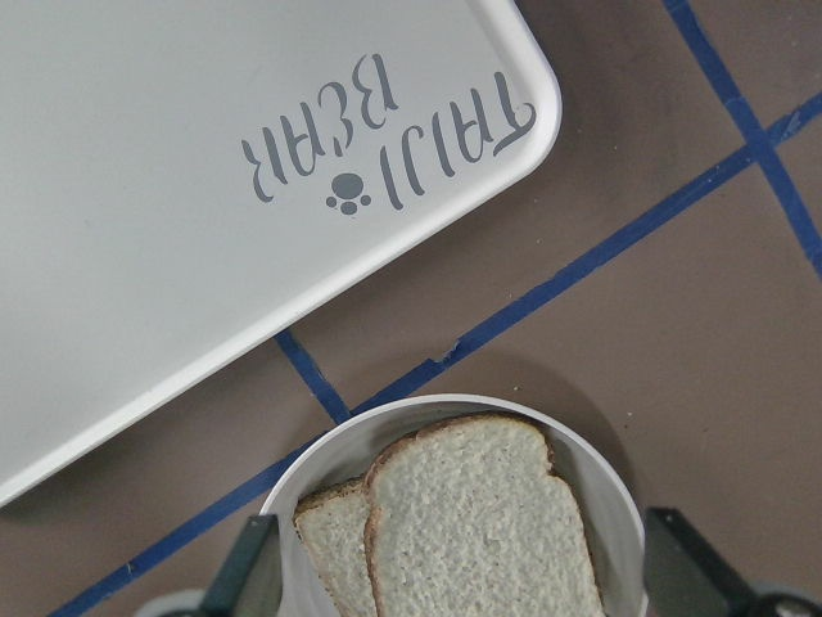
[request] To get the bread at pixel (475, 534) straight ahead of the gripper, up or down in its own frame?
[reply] To aim directly at the bread at pixel (475, 534), the end effector must shift, in its own frame, down.
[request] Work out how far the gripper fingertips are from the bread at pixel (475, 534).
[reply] The Euclidean distance from the gripper fingertips to the bread at pixel (475, 534) is 12.7 centimeters.
